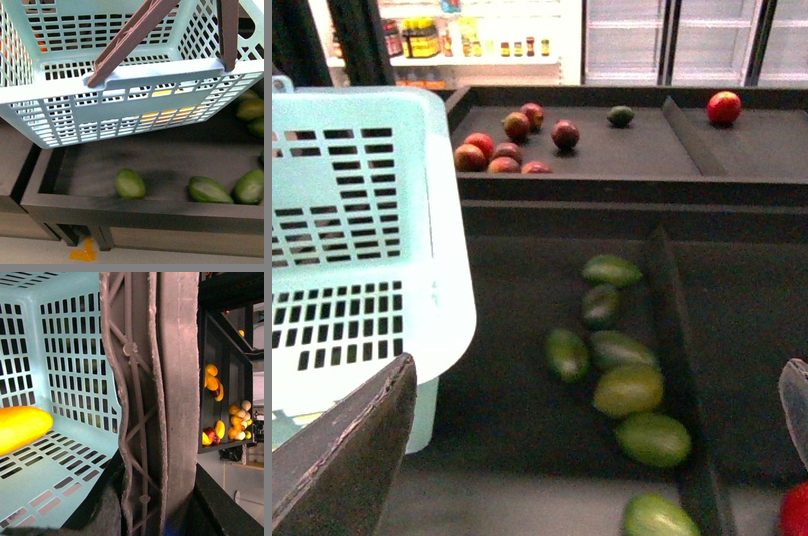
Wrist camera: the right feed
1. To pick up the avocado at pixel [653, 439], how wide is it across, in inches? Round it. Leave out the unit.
2
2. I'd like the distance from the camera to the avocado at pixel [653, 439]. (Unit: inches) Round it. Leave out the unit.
18
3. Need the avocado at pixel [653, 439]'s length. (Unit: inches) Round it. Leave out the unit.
3
